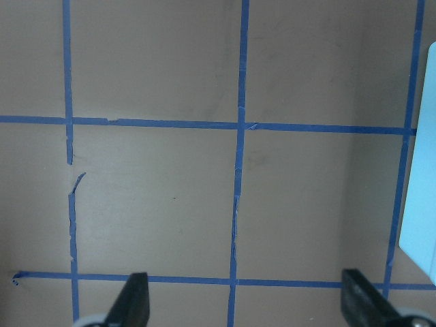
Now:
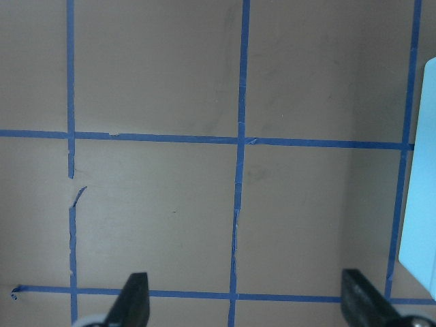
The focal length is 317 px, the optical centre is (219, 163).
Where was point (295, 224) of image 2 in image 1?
[295, 210]
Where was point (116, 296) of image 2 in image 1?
[116, 281]
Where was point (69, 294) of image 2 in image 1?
[70, 280]
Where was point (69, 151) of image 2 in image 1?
[68, 137]
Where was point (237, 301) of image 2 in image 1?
[237, 286]
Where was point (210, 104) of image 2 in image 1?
[210, 89]
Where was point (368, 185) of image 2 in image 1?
[369, 171]
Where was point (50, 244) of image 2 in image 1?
[50, 230]
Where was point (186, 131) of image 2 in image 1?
[185, 116]
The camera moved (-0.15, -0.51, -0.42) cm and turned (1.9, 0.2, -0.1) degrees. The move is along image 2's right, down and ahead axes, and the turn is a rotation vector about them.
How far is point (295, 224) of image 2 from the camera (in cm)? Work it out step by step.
Same point in image 1: (295, 210)
Lens distortion: small
Corrected for the turn = (295, 210) rotated by (-1.9, -0.2, 0.1) degrees = (294, 221)
Shift in y = 221 - 224 = -3 px, too small to triangulate
Depth by eye: about 47.4 cm
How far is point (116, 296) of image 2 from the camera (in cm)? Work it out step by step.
Same point in image 1: (116, 281)
Lens distortion: small
Corrected for the turn = (116, 281) rotated by (-1.9, -0.2, 0.1) degrees = (113, 293)
Shift in x = 113 - 116 = -3 px, too small to triangulate
Depth by eye: about 49.1 cm
